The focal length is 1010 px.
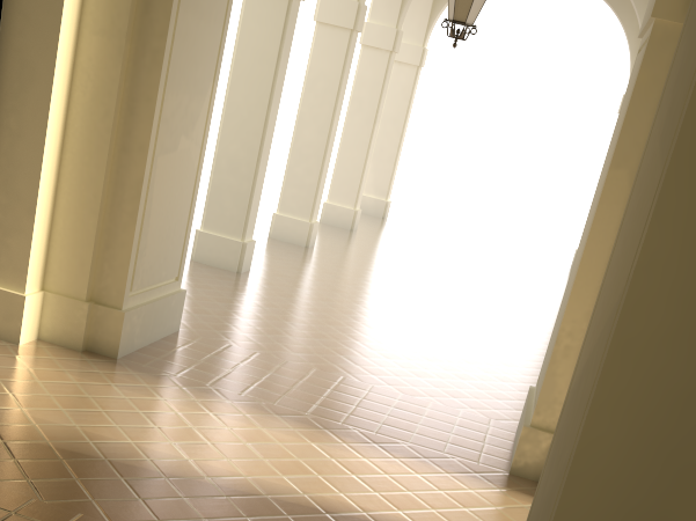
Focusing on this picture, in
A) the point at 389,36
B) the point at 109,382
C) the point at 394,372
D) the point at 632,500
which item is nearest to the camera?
the point at 632,500

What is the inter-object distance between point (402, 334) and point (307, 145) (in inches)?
231

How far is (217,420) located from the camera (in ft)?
25.6

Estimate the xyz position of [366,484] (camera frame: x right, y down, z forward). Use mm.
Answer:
(136, 1606, 7176)

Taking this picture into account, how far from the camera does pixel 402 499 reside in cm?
704

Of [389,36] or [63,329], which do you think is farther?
[389,36]

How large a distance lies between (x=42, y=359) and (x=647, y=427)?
595cm

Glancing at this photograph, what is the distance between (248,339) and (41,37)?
3.65 m

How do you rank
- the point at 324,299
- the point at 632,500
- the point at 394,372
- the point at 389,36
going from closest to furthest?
the point at 632,500 → the point at 394,372 → the point at 324,299 → the point at 389,36

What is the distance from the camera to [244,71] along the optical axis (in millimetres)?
13696

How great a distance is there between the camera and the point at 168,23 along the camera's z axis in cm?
843

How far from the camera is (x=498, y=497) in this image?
755 centimetres

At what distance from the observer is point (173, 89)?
8.81 metres

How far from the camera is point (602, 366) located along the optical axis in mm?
3559

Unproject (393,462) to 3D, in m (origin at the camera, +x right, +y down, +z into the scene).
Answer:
(0.35, 1.56, 7.78)

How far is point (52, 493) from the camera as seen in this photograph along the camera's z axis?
583 cm

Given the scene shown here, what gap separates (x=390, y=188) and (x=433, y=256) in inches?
199

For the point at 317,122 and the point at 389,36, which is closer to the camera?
the point at 317,122

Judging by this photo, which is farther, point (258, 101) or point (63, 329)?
point (258, 101)

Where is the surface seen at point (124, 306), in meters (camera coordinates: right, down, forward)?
(-1.94, 0.40, 8.81)

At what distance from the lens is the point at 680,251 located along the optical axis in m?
3.47

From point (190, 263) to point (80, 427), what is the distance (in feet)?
22.8

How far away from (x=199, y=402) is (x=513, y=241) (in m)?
19.9
